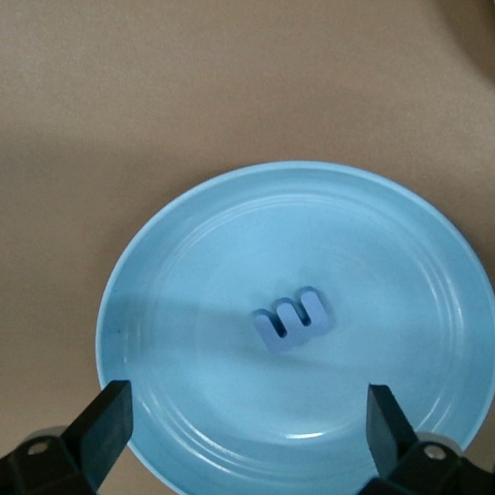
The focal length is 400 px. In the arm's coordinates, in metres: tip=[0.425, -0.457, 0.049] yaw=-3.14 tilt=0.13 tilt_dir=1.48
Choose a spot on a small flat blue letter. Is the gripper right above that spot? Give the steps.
Small flat blue letter: at (294, 319)
Spot straight below the gripper: (257, 345)
Offset right in the image ≈ 0.020 m
Offset up in the image ≈ 0.019 m
Image right, in the arm's axes = (cos(yaw), sin(yaw)) = (cos(-3.14), sin(-3.14)) = (-1.000, -0.002)
Image up, in the arm's axes = (-sin(yaw), cos(yaw)) = (0.002, -1.000)
Move = offset right * image right + offset up * image up = 0.020 * (-1.000, -0.002) + 0.019 * (0.002, -1.000) = (-0.020, -0.019) m
New position = tip + move = (0.425, -0.457) + (-0.020, -0.019) = (0.405, -0.476) m
Length of the move = sqrt((-0.020)^2 + (-0.019)^2) = 0.028 m
Lined up (within 0.02 m)? 0.028 >= 0.02, so no
